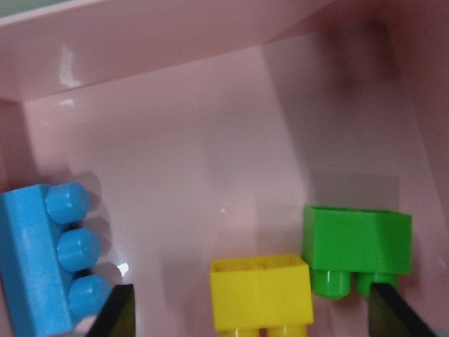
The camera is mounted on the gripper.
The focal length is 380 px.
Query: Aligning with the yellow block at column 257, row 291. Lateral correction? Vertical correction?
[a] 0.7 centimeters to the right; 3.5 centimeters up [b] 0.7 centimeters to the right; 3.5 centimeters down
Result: [b] 0.7 centimeters to the right; 3.5 centimeters down
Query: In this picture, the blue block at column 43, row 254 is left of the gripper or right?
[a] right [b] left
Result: [b] left
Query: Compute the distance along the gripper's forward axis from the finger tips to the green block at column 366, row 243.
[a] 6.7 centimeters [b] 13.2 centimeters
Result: [a] 6.7 centimeters
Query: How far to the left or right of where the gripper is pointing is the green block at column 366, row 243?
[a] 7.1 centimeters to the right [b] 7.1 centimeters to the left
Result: [a] 7.1 centimeters to the right
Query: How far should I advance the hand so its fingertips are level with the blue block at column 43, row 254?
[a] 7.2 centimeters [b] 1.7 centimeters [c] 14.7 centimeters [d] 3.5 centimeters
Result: [a] 7.2 centimeters
